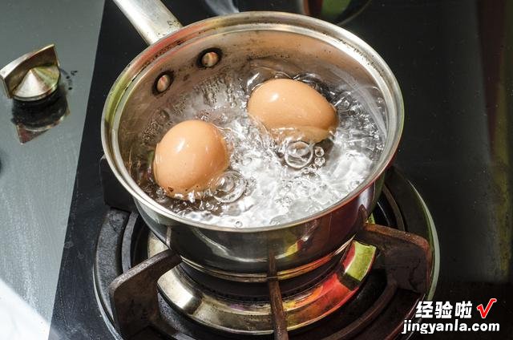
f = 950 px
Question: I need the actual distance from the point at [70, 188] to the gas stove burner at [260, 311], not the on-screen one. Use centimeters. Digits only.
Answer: 16

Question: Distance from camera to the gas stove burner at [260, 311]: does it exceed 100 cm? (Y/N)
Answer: N

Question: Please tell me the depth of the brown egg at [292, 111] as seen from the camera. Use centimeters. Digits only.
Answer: 58

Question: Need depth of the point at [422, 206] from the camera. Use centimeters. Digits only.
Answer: 60

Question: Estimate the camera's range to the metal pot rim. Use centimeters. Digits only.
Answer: 58

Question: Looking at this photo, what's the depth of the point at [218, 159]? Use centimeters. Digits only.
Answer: 57

